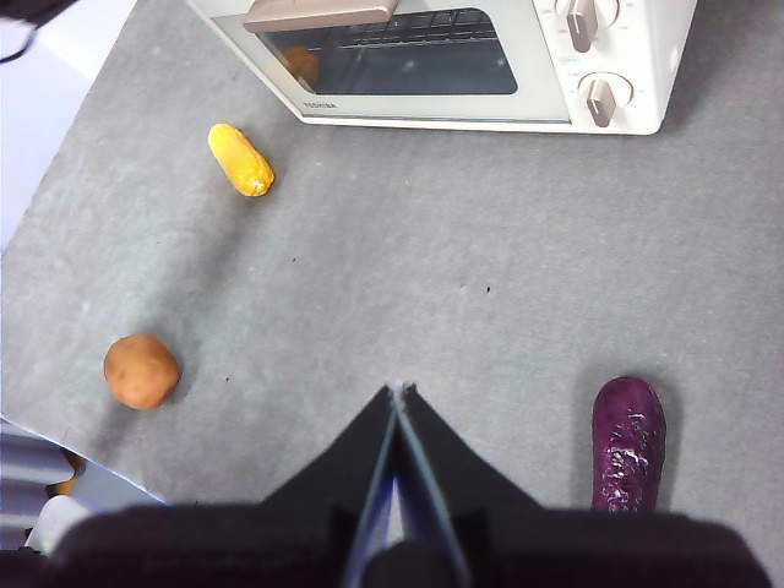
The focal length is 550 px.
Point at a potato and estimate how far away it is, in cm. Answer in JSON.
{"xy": [141, 371], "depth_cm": 54.0}
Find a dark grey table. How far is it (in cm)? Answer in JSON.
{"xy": [429, 245], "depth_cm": 50.6}
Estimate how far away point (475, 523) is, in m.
0.063
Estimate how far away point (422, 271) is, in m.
0.500
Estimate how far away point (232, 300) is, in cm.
59.1
